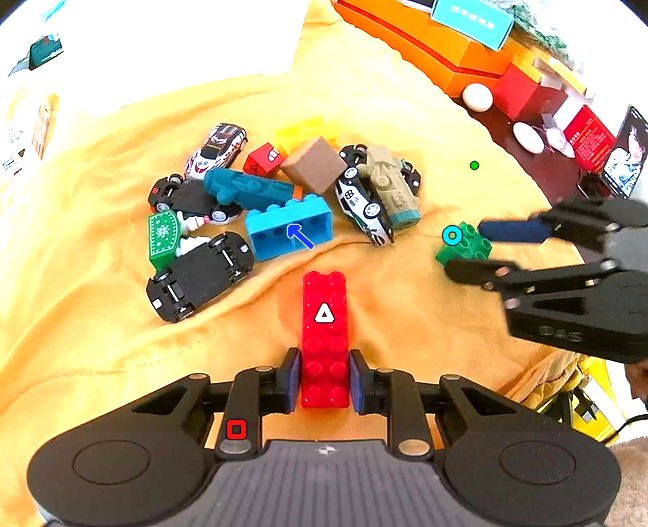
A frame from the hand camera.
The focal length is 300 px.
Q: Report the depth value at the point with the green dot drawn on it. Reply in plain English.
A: The depth is 253mm.
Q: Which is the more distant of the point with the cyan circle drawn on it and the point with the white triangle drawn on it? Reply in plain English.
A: My answer is the point with the cyan circle drawn on it.
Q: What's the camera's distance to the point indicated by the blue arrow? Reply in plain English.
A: It's 172mm away.
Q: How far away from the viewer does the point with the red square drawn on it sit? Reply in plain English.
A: I'd say 66mm.
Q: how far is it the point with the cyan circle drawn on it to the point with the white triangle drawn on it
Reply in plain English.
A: Straight line: 112mm.
